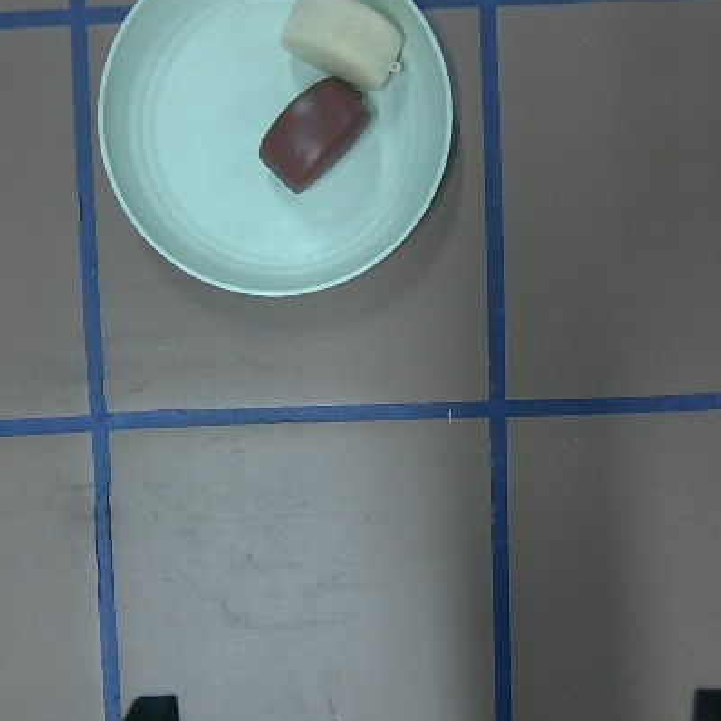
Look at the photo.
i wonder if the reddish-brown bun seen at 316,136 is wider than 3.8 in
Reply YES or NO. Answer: NO
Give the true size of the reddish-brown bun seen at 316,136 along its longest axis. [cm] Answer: 6.4
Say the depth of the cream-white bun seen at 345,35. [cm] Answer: 46.5
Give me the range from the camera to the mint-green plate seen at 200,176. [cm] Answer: 49.6
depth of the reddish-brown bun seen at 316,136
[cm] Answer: 45.7
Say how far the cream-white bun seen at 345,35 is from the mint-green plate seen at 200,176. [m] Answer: 0.116
